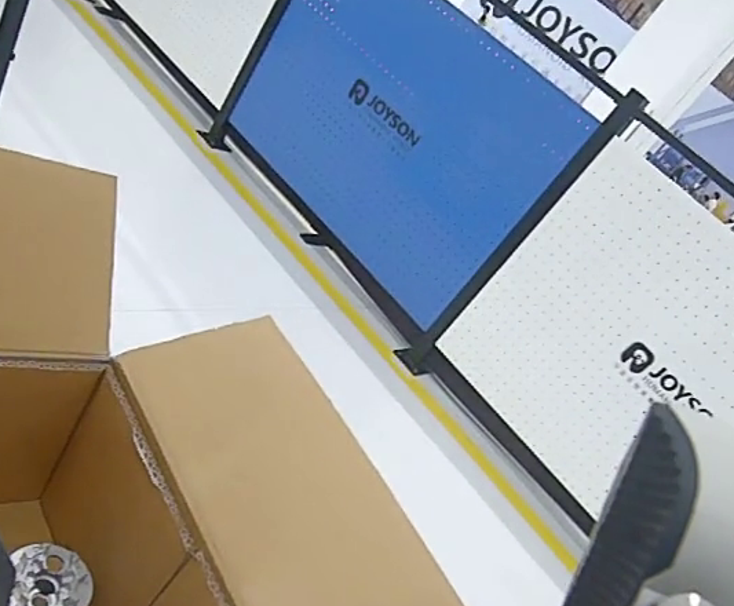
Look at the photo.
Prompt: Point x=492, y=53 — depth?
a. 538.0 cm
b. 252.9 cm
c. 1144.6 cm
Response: b

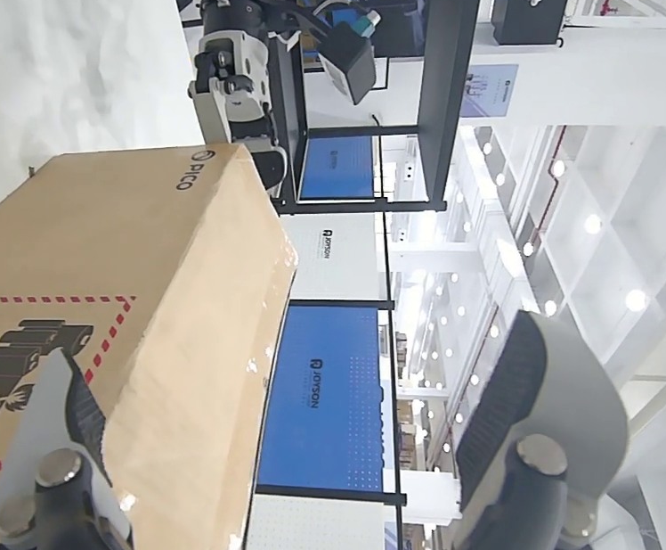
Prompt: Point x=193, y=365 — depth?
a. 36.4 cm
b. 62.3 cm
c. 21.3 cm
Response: c

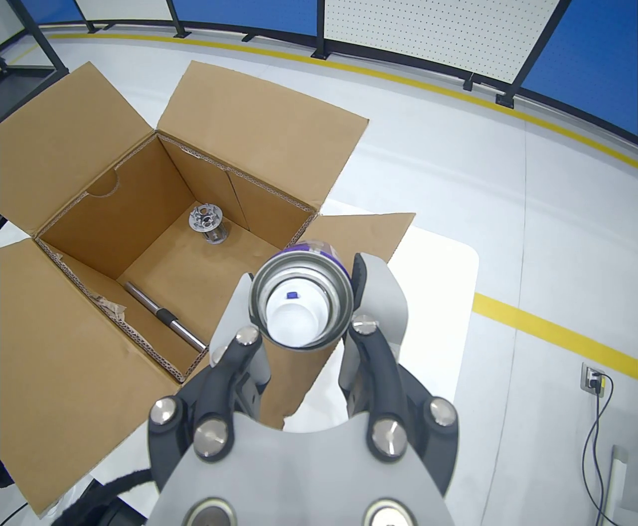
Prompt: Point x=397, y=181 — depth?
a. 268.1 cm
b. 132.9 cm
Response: b

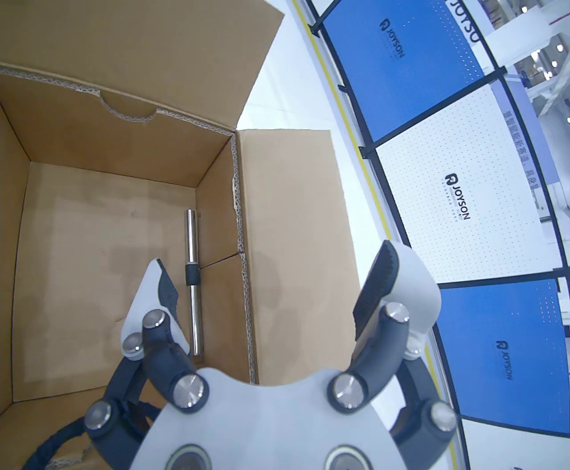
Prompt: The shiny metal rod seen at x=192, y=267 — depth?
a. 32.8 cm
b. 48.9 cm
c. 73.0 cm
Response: a

